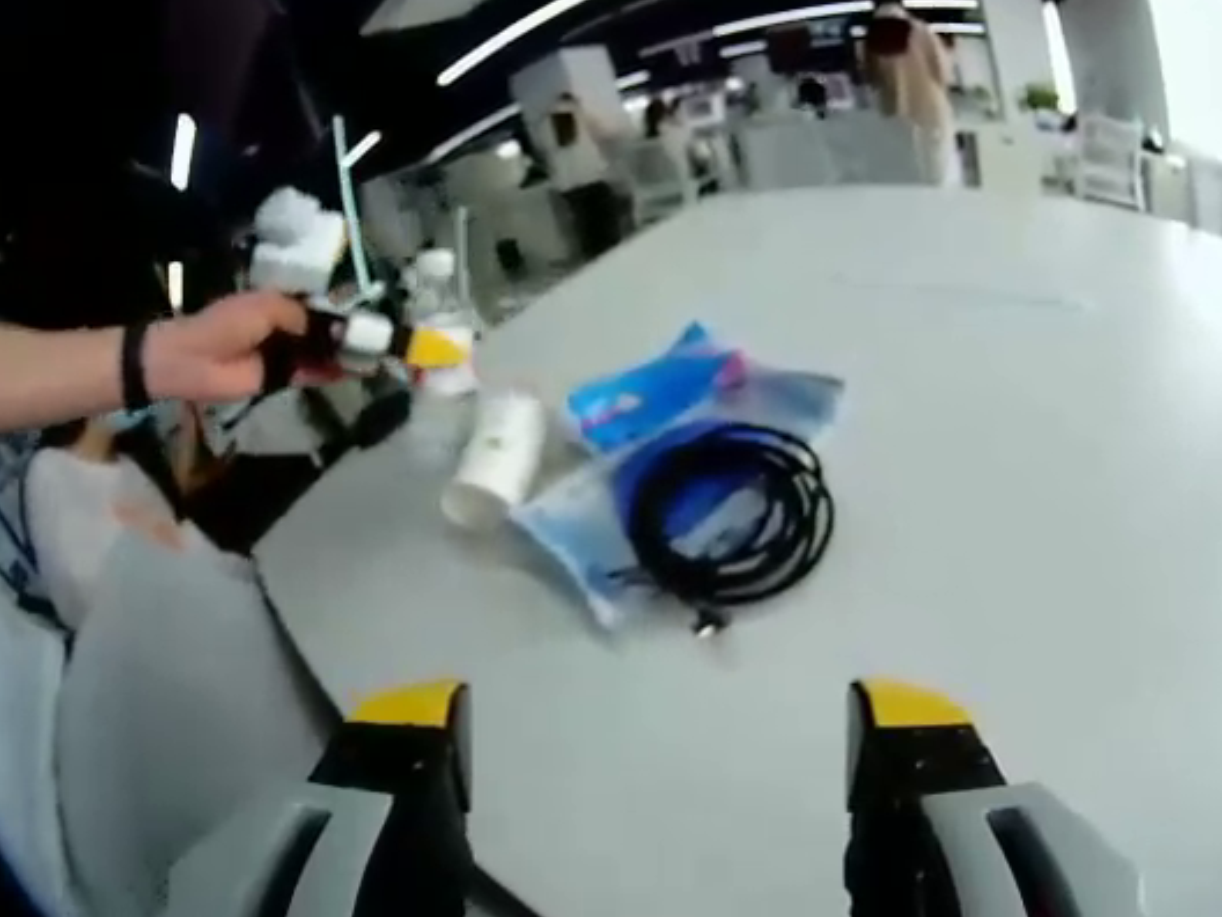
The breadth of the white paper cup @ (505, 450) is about 5.0 cm.
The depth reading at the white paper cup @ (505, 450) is 30.8 cm.
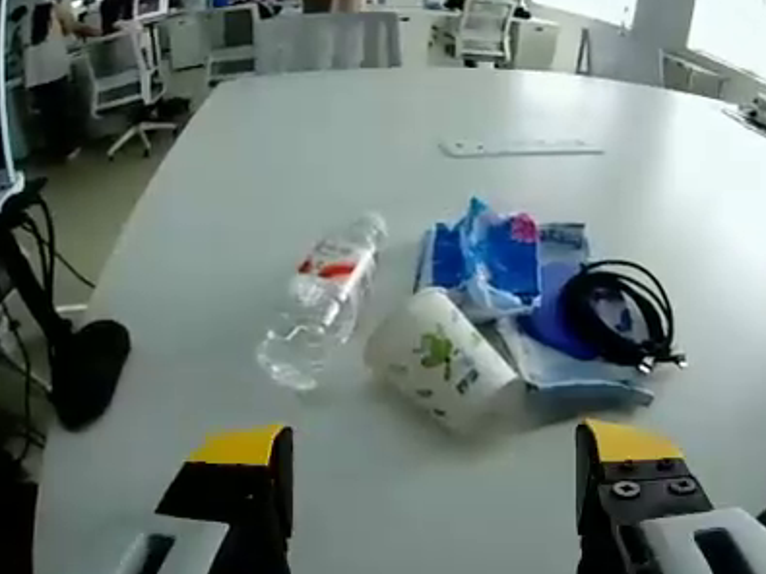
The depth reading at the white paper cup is 23.6 cm.
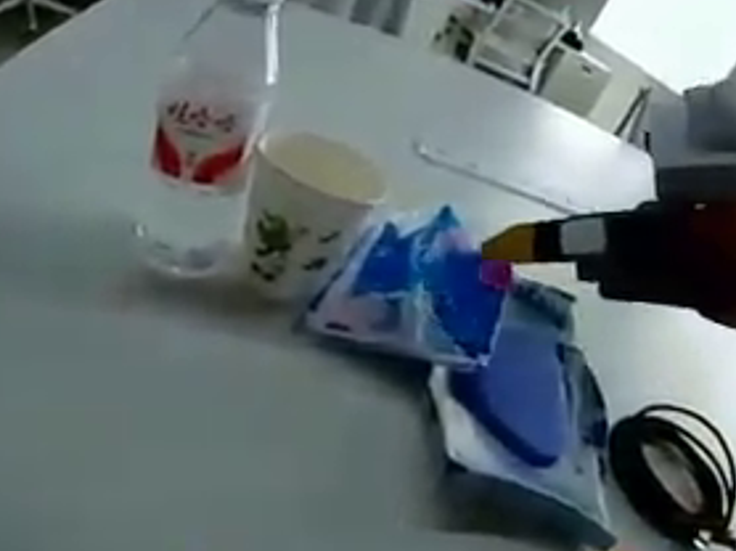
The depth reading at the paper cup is 27.3 cm.
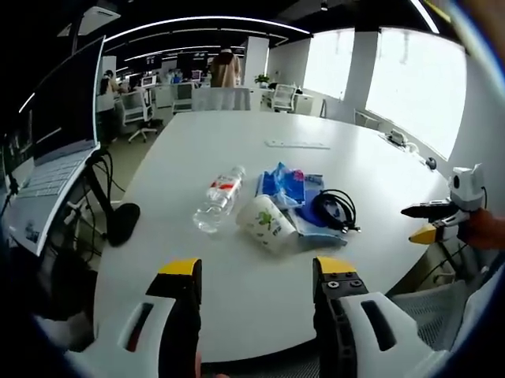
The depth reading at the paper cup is 25.0 cm.
